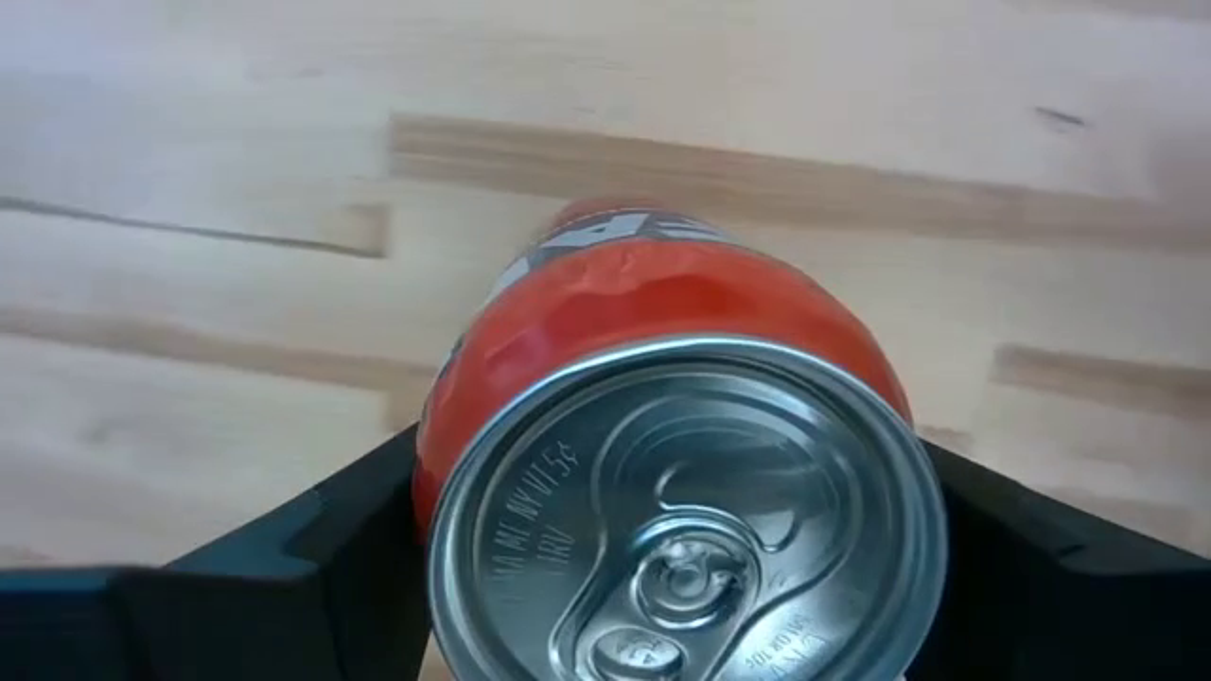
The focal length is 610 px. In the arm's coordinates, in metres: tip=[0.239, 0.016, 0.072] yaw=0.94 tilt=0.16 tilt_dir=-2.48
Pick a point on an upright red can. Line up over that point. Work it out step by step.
Upright red can: at (682, 521)
Spot straight below the gripper: (656, 445)
Offset right in the picture ≈ 0.005 m
Offset up in the picture ≈ 0.012 m (measured parallel to the ground, though from here the point appears below the landing spot)
Picture right, in the arm's axes = (cos(yaw), sin(yaw)) = (cos(0.94), sin(0.94)) = (0.590, 0.808)
Picture up, in the arm's axes = (-sin(yaw), cos(yaw)) = (-0.808, 0.590)
Move = offset right × picture right + offset up × picture up = 0.005 × (0.590, 0.808) + 0.012 × (-0.808, 0.590) = (-0.007, 0.011) m
Goal = tip + move = (0.239, 0.016) + (-0.007, 0.011) = (0.232, 0.027) m
Distance to move = √((-0.007)² + 0.011²) = 0.013 m
Lined up before the move (within 0.02 m)? 0.013 < 0.02, so yes
